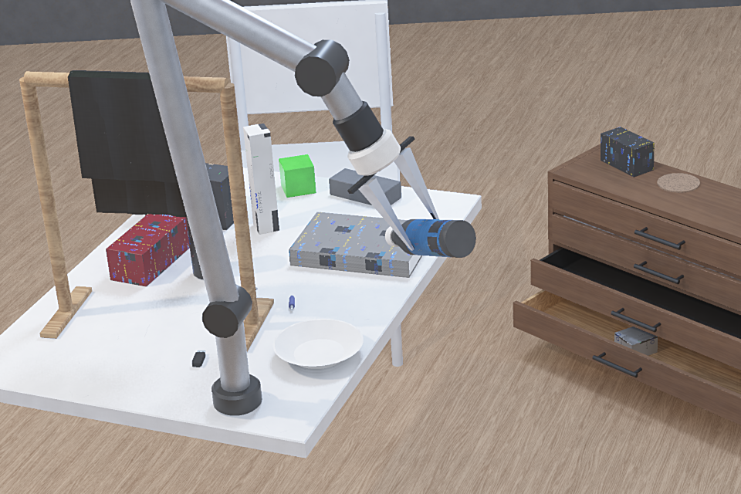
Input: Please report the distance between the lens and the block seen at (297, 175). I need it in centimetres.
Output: Seen from the camera, the block seen at (297, 175) lies at a depth of 308 cm.
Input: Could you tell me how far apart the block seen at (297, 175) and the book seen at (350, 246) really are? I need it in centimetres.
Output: In the real scene, the block seen at (297, 175) and the book seen at (350, 246) are separated by 30 cm, point to point.
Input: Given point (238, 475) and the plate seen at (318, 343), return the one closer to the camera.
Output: Of point (238, 475) and the plate seen at (318, 343), the lower depth value goes to the plate seen at (318, 343).
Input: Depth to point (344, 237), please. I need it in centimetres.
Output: The distance between the camera and point (344, 237) comes out to 287 cm.
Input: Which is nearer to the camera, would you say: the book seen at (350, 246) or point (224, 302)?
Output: Of the two, the book seen at (350, 246) and point (224, 302), the one nearest the camera is point (224, 302).
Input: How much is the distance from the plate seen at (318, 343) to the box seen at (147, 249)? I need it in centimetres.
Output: distance from the plate seen at (318, 343) to the box seen at (147, 249) is roughly 39 cm
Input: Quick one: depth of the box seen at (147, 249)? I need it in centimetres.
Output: The camera sees the box seen at (147, 249) at a depth of 280 cm.
